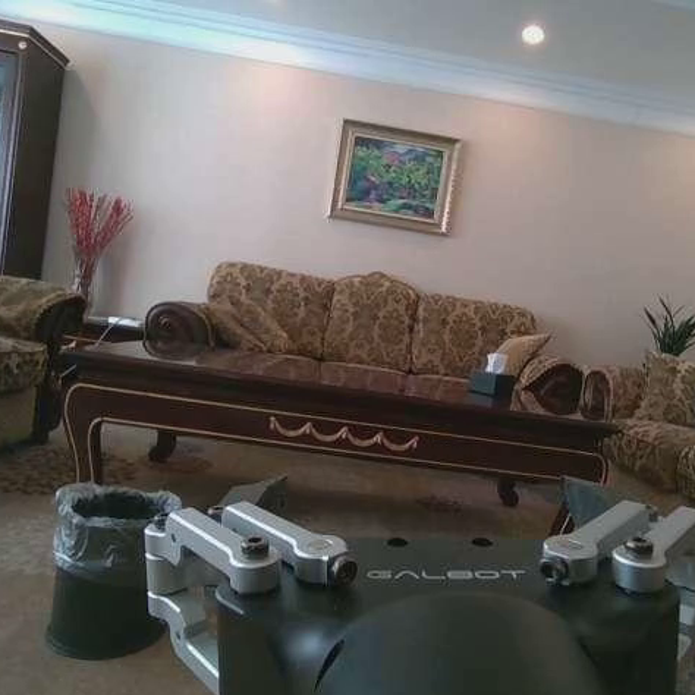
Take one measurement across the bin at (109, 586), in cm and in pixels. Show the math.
Real span ≈ 34.5 cm
Edges: (102, 659), (119, 487)
Span in pixels = √((119 - 102)² + (659 - 487)²) = 173 px
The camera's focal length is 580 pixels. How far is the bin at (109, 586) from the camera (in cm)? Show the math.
Depth = focal length × real span / span in pixels = 580 × 34.5 / 173 = 115.7 cm
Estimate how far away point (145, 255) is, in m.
3.737
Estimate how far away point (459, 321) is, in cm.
355.1
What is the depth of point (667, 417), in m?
2.523
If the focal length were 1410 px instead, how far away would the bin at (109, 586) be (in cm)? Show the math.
Depth = focal length × real span / span in pixels = 1410 × 34.5 / 173 = 281.2 cm
